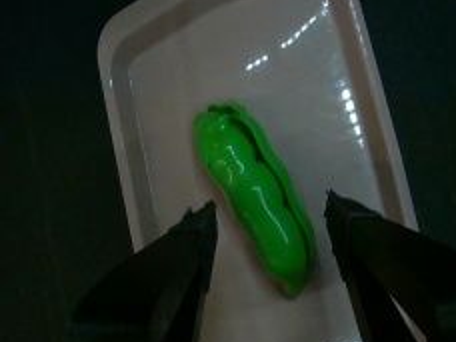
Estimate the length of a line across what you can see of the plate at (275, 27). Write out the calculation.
Real span ≈ 15.2 cm
Edges: (132, 234), (401, 162)
Span in pixels = √((401 − 132)² + (234 − 162)²) = 278 px
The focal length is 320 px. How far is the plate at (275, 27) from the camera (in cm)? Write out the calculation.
Depth = focal length × real span / span in pixels = 320 × 15.2 / 278 = 17.5 cm
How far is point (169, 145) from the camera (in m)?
0.186
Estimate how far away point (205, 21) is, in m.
0.189
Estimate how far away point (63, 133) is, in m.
0.192
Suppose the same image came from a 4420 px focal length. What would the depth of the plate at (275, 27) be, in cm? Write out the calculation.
Depth = focal length × real span / span in pixels = 4420 × 15.2 / 278 = 241.7 cm
